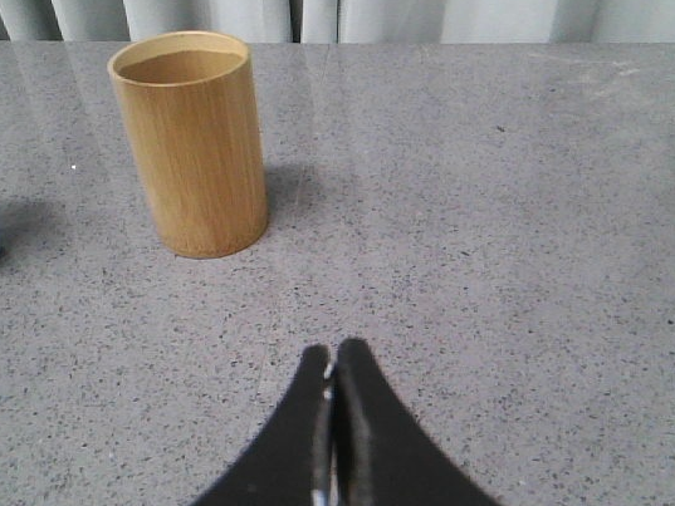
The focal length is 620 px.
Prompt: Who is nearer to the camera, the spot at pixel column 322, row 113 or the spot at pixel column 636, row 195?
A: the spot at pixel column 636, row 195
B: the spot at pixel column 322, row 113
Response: A

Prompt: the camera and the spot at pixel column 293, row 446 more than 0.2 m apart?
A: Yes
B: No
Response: B

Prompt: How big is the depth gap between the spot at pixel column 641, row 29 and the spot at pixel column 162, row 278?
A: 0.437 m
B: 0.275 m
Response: B

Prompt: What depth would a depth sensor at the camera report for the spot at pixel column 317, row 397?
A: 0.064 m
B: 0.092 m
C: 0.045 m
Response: B

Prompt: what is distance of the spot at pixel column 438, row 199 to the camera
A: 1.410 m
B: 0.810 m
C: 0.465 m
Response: C

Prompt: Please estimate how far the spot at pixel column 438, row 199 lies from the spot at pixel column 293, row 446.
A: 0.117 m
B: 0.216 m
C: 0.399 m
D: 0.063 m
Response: C

